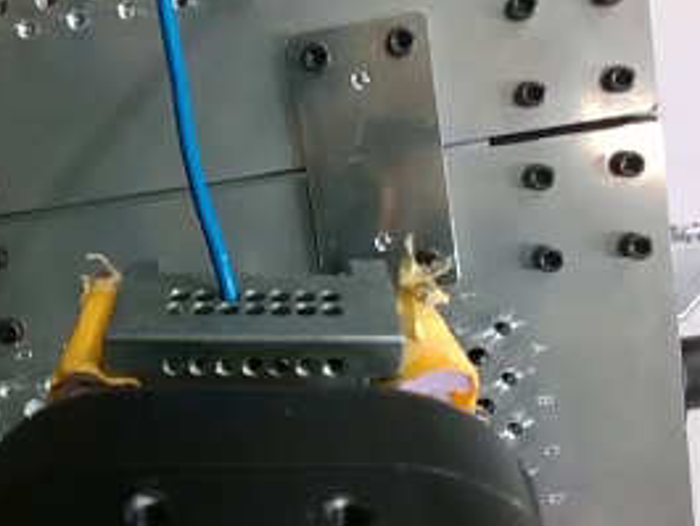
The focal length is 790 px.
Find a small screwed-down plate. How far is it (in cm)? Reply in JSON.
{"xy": [360, 64], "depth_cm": 28.8}
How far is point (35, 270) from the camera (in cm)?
32.0
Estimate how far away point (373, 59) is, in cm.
28.7
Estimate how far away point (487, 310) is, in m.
0.299
